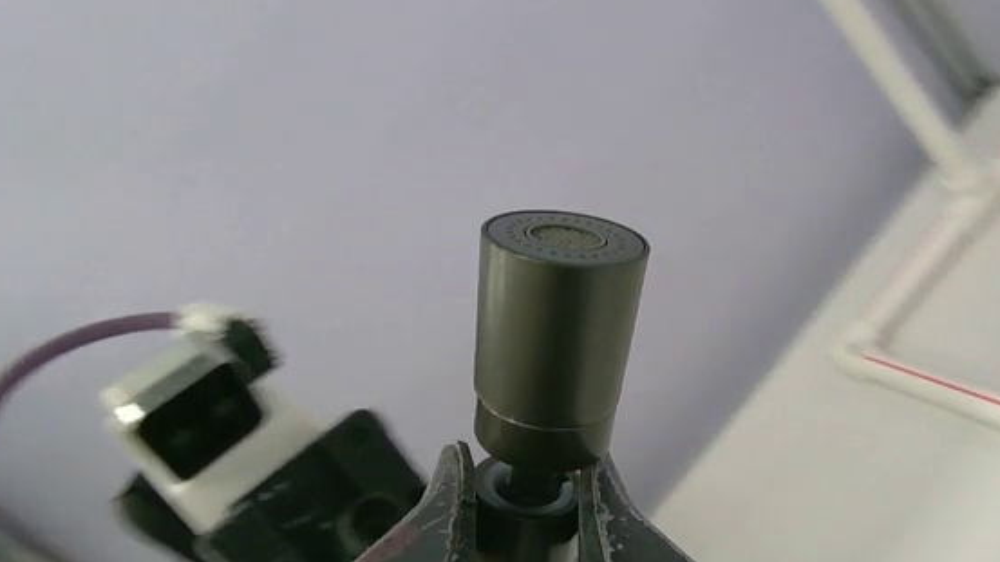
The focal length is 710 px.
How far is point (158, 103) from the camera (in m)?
0.607
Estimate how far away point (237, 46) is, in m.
0.612
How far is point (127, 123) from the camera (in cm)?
60.5
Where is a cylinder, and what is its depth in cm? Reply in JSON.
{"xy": [563, 275], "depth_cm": 10.5}
